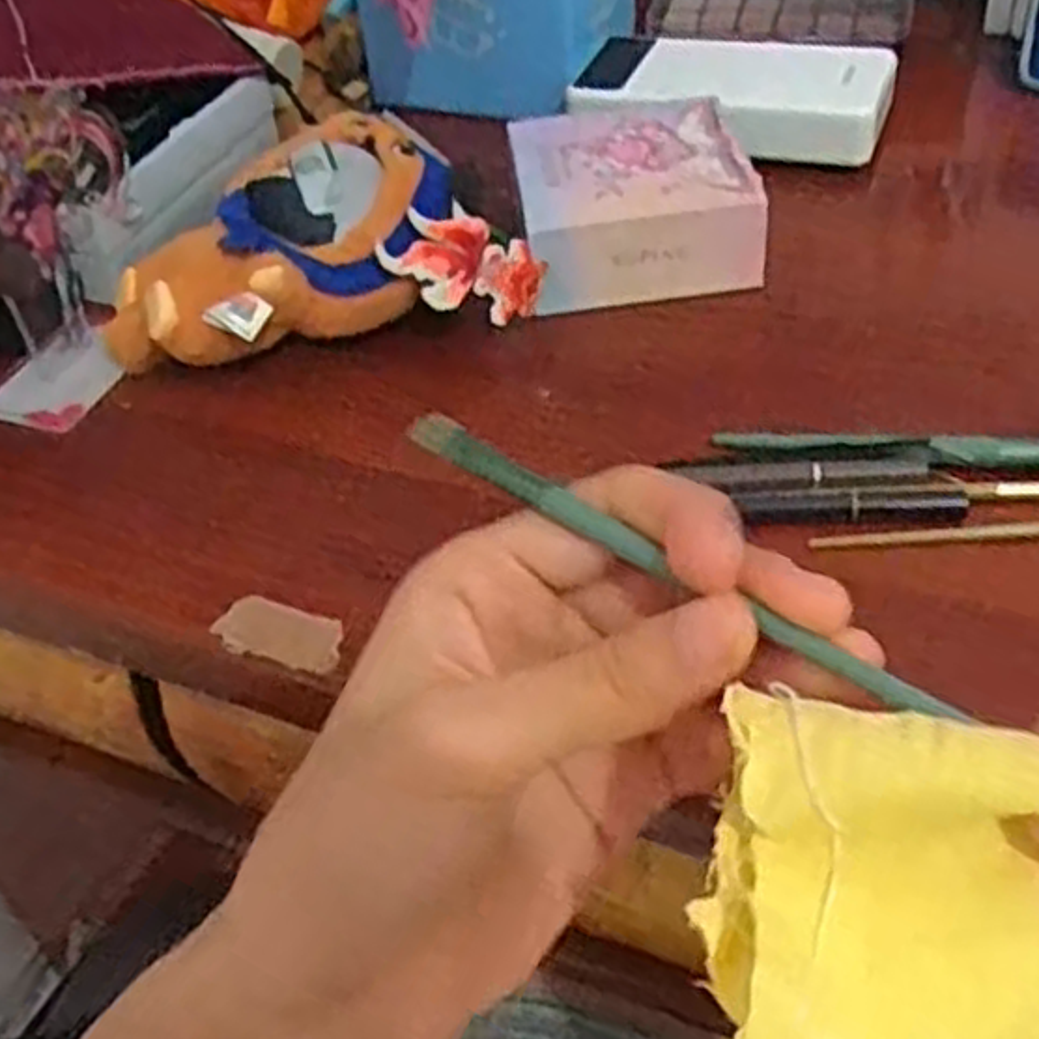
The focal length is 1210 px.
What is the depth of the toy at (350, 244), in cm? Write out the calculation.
Edges: (103, 328), (544, 266)
True size ≈ 17.5 cm
Size in the image = √((544 - 103)² + (328 - 266)²) = 445 px
Distance = focal length · true size / size in the image = 1210 · 17.5 / 445 = 47.6 cm
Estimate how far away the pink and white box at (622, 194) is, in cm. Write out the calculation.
Edges: (522, 219), (764, 188)
True size ≈ 10.3 cm
Size in the image = √((764 - 522)² + (219 - 188)²) = 244 px
Distance = focal length · true size / size in the image = 1210 · 10.3 / 244 = 51.1 cm
